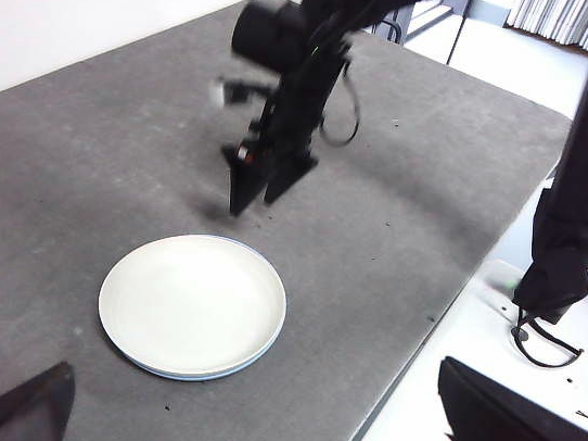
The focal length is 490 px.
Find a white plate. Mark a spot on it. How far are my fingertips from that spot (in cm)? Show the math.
Where the fingertips would meet: at (262, 373), depth ≈ 12.3 cm
White plate: at (191, 304), depth ≈ 57.1 cm
Forward = object depth - fingertip depth = 57.1 - 12.3 = 44.8 cm
Right of the fingertips ≈ -7.9 cm
Down from the fingertips ≈ 2.8 cm
Distance = √(forward² + right² + down²) = √(44.8² + (-7.9)² + 2.8²) = 45.6 cm
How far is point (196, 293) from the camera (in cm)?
58.0
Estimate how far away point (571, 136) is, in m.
0.48
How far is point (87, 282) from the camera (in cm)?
58.4
